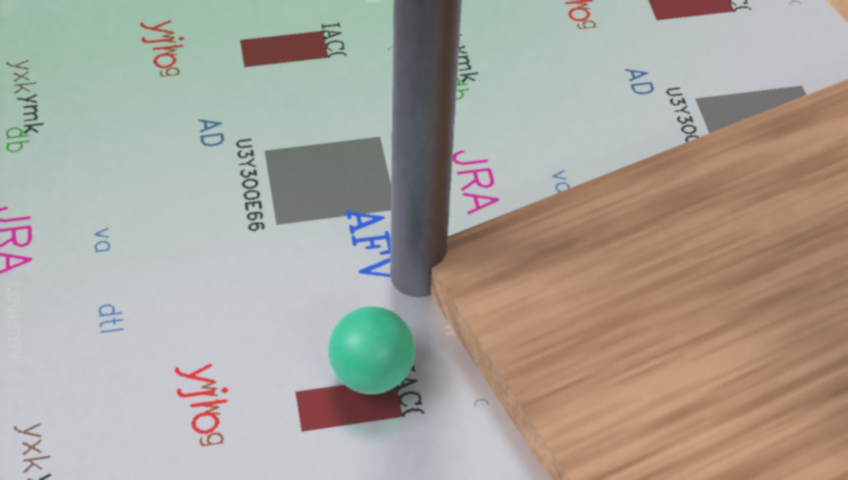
Taking depth into account, point (478,13) and the ball at pixel (371,350) are 0.197 m apart.
When point (674,330) and point (732,7) are compared by camera distance, the farther is point (732,7).
The camera is separated from point (478,13) by 0.632 m.
Seen from the camera, the ball at pixel (371,350) lies at a depth of 0.492 m.
The range from the camera to point (827,350) is 0.509 m.
